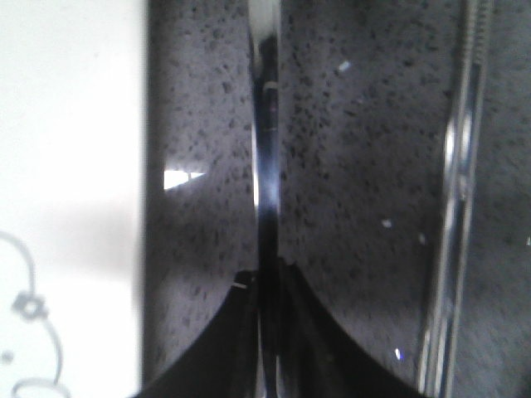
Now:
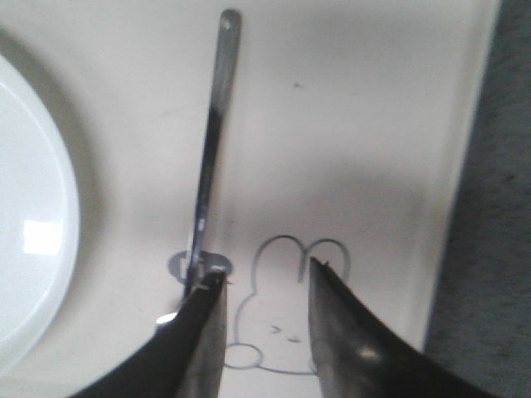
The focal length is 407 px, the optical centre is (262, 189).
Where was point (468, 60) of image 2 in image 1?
out of view
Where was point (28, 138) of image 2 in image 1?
out of view
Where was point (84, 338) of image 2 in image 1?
out of view
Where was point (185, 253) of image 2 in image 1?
out of view
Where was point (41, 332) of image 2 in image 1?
out of view
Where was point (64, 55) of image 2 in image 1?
out of view
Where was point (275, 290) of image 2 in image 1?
out of view
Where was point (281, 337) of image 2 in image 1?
out of view
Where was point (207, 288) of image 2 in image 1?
on the gripper
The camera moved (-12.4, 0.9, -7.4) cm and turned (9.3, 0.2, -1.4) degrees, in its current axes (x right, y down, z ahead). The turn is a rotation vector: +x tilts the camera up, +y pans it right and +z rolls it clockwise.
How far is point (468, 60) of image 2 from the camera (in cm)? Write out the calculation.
Match in image 1: out of view, so can't triangulate
Depth: about 19.9 cm
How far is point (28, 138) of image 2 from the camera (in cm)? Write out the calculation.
Match in image 1: out of view, so can't triangulate
Depth: about 19.1 cm
